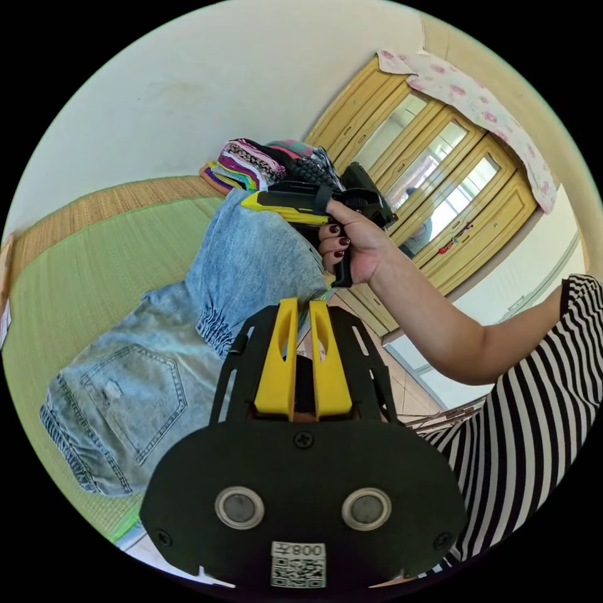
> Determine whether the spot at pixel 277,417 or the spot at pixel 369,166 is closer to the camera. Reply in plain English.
Of the spot at pixel 277,417 and the spot at pixel 369,166, the one in front from the camera's view is the spot at pixel 277,417.
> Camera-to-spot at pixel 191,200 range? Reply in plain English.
Relative to the camera, the spot at pixel 191,200 sits at a depth of 72.5 centimetres.
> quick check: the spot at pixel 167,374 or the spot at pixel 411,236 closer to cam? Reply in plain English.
Out of the spot at pixel 167,374 and the spot at pixel 411,236, closest to the camera is the spot at pixel 167,374.
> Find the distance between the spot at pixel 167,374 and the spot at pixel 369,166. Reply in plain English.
The direct distance between the spot at pixel 167,374 and the spot at pixel 369,166 works out to 202.8 centimetres.
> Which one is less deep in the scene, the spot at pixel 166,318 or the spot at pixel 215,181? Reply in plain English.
Of the spot at pixel 166,318 and the spot at pixel 215,181, nearest the camera position is the spot at pixel 166,318.
